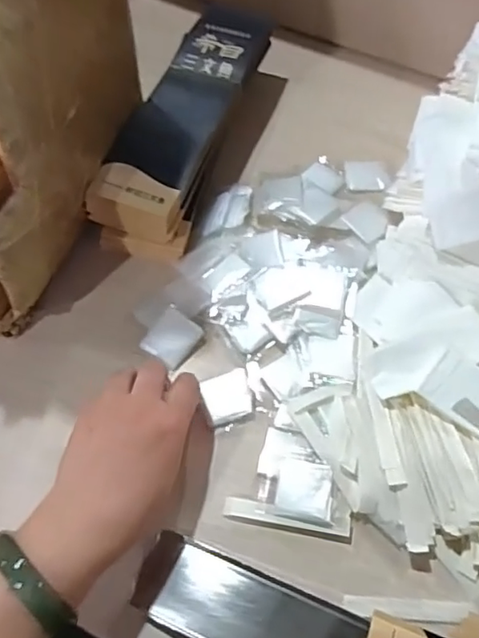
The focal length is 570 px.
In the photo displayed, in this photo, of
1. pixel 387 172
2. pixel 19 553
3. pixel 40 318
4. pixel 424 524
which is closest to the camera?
pixel 19 553

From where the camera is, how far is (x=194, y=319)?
19.21 inches

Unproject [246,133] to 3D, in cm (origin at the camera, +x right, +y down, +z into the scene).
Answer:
(0.7, -19.4, 58.8)

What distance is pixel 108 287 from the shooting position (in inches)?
20.09

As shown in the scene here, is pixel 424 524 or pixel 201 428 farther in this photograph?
pixel 201 428

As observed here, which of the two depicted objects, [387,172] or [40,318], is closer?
[40,318]

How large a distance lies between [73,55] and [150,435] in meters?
0.275

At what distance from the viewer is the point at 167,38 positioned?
0.568 metres

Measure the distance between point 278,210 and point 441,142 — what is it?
6.04 inches

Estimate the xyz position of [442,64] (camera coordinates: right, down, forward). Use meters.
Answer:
(0.215, -0.270, 0.592)

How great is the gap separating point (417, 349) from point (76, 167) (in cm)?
30.7

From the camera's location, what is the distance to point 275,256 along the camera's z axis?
0.497 meters

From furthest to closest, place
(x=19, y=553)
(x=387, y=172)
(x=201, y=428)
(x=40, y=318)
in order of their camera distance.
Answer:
(x=387, y=172), (x=40, y=318), (x=201, y=428), (x=19, y=553)

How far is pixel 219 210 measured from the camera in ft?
1.736

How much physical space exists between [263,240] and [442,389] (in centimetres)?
19.4

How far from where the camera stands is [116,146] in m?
0.496

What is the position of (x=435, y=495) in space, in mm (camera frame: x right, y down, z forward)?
(138, 125, 410)

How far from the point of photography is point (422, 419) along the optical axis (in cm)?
43.6

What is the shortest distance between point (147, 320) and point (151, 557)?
190mm

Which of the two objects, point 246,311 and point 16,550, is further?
point 246,311

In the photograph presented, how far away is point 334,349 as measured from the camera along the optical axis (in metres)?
0.470

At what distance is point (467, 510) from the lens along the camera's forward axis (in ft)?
1.316

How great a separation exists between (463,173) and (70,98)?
311mm
